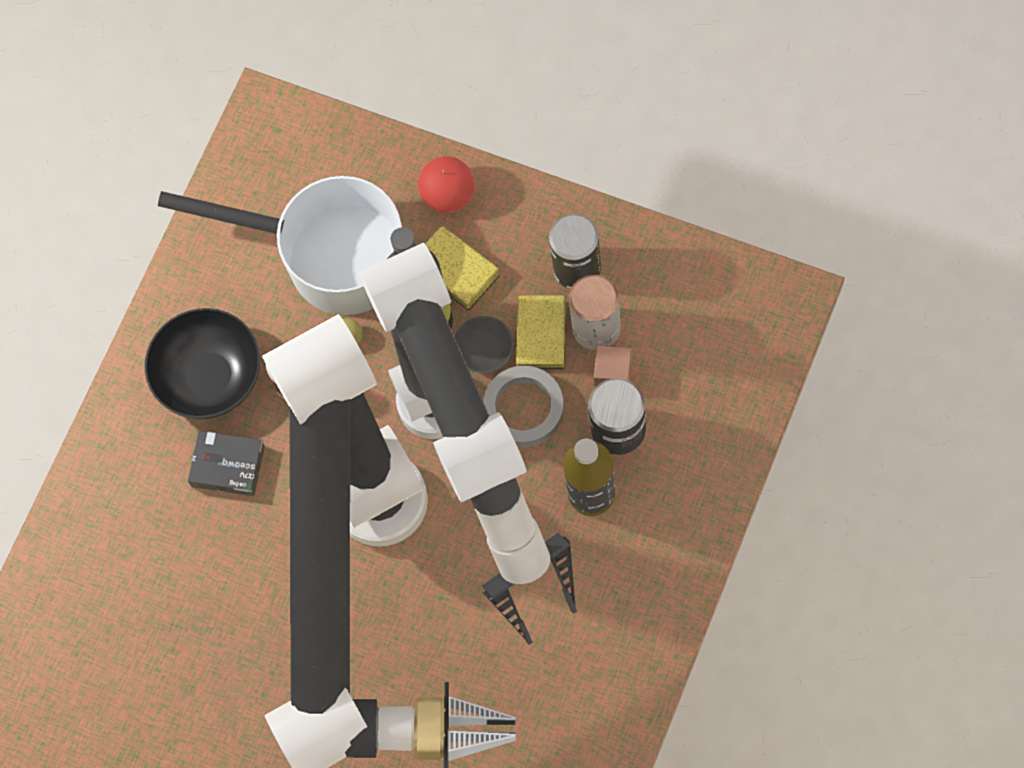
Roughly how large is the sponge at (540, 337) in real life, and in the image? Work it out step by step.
Physical span ≈ 10.3 cm
Edges: (540, 368), (541, 296)
Span in pixels = sqrt((541 - 540)^2 + (368 - 296)^2) = 72 px
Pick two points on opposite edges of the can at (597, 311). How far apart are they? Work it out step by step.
Physical span ≈ 6.3 cm
Edges: (571, 314), (619, 310)
Span in pixels = sqrt((619 - 571)^2 + (314 - 310)^2) = 48 px
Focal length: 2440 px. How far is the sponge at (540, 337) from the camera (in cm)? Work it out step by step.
Distance from the camera = focal length * physical span / span in pixels = 2440 * 10.3 / 72 = 349.1 cm
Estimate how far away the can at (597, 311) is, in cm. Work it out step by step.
Distance from the camera = focal length * physical span / span in pixels = 2440 * 6.3 / 48 = 320.2 cm
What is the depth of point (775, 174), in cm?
430.6
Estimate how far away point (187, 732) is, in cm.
320.2
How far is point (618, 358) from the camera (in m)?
3.282
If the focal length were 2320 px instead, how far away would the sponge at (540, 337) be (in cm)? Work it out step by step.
Distance from the camera = focal length * physical span / span in pixels = 2320 * 10.3 / 72 = 331.9 cm
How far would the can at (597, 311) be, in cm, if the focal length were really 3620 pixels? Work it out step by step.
Distance from the camera = focal length * physical span / span in pixels = 3620 * 6.3 / 48 = 475.1 cm
